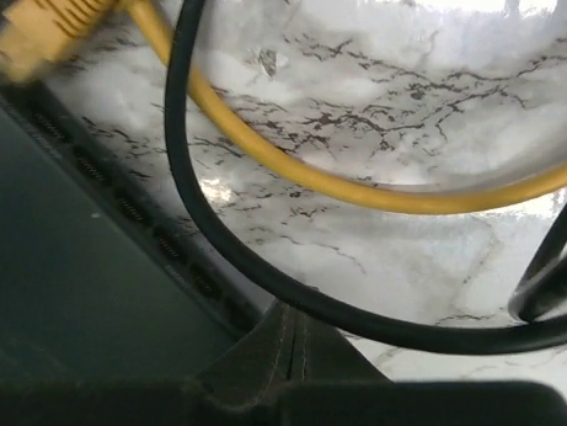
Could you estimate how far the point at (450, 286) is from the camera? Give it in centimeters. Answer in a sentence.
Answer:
The camera sees the point at (450, 286) at a depth of 15.3 cm.
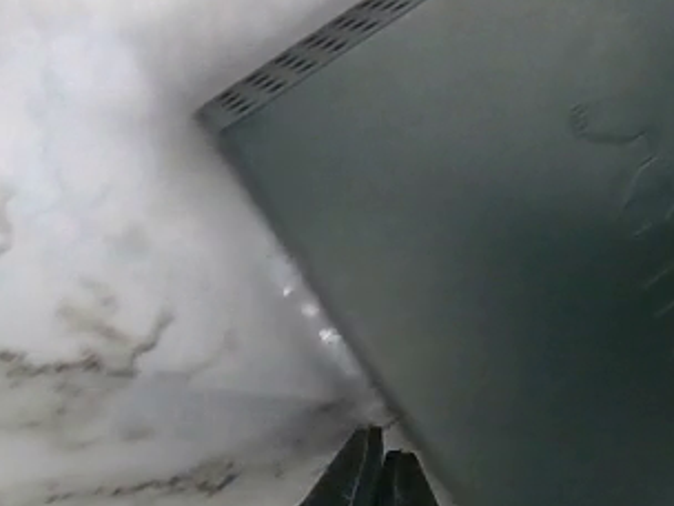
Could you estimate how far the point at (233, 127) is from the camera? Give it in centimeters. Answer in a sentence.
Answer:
The camera sees the point at (233, 127) at a depth of 11.3 cm.
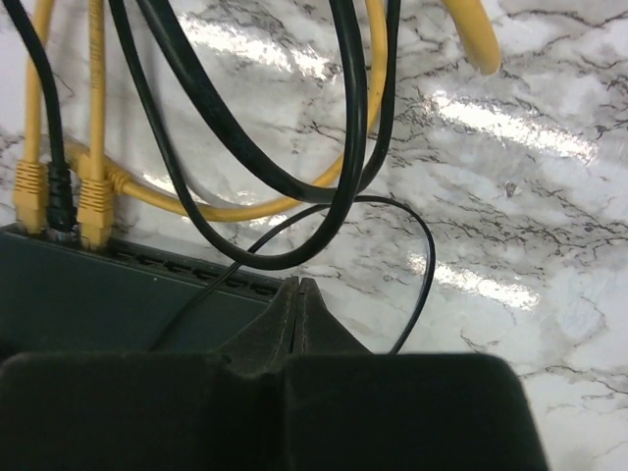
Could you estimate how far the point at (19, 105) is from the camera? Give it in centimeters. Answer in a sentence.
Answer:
The camera sees the point at (19, 105) at a depth of 18.3 cm.
